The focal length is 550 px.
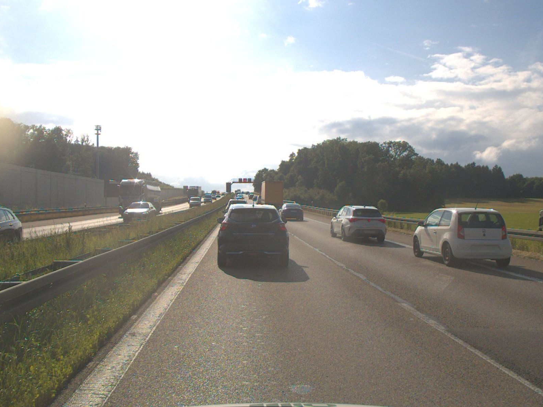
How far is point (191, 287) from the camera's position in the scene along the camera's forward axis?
9990mm

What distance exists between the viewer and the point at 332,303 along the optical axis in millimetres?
8452

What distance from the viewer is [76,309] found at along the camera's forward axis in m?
6.21

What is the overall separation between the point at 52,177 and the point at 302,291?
69.6 m

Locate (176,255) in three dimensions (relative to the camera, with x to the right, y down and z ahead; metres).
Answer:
(-2.48, 1.28, 14.26)

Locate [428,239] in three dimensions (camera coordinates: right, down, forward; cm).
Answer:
(453, 100, 1592)

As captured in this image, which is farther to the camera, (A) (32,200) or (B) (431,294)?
(A) (32,200)

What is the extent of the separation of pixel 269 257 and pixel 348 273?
196 centimetres

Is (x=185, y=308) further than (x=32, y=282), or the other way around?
(x=185, y=308)

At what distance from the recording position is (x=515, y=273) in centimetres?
1288

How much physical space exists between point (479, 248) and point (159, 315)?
30.7 feet

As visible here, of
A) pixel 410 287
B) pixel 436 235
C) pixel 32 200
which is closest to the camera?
pixel 410 287

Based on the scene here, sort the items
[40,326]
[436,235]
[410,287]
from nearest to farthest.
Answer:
[40,326] → [410,287] → [436,235]

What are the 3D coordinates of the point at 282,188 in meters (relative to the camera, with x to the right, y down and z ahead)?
(1.56, -1.99, 76.04)

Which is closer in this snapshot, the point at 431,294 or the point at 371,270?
the point at 431,294

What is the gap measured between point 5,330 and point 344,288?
6286 millimetres

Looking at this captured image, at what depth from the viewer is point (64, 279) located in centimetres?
640

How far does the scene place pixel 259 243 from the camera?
12.7 metres

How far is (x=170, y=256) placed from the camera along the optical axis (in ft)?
42.1

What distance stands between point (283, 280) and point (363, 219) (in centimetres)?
1162

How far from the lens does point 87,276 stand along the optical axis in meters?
7.35

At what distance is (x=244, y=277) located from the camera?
452 inches

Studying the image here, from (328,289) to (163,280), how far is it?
3149 mm
